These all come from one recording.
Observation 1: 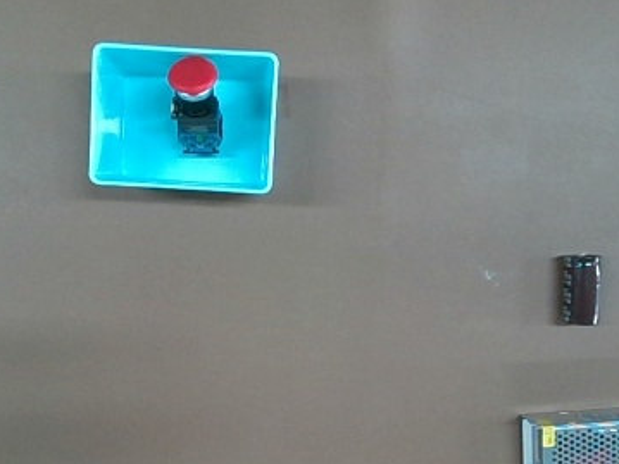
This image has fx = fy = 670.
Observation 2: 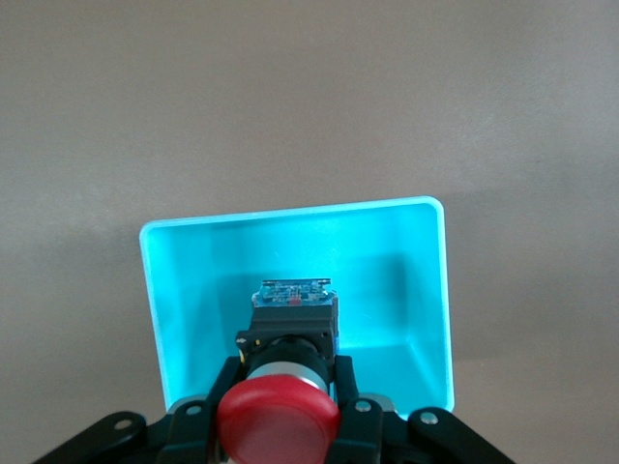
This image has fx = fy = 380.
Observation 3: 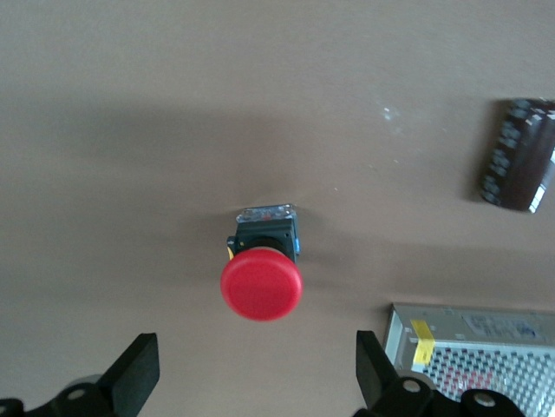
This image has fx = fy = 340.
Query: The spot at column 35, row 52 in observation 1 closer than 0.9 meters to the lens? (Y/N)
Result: Y
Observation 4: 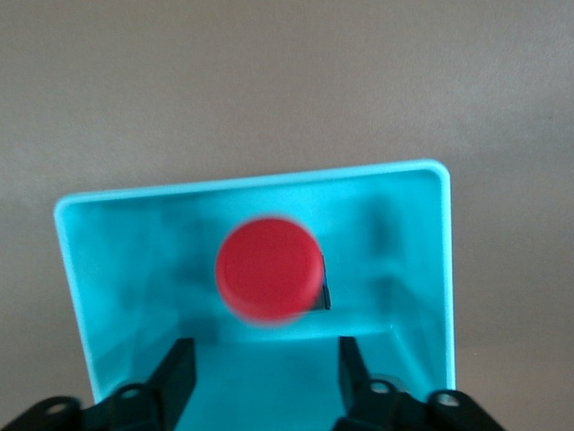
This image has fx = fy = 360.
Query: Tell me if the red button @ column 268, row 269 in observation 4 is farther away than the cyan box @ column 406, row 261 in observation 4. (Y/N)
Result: N
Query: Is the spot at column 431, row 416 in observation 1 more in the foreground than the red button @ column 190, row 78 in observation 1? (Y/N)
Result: N
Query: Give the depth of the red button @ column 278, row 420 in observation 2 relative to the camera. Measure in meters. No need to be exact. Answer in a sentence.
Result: The camera is separated from the red button @ column 278, row 420 in observation 2 by 0.11 meters.
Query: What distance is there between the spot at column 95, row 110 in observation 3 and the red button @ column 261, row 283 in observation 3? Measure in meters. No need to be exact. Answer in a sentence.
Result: Between the spot at column 95, row 110 in observation 3 and the red button @ column 261, row 283 in observation 3, the distance is 0.15 meters.
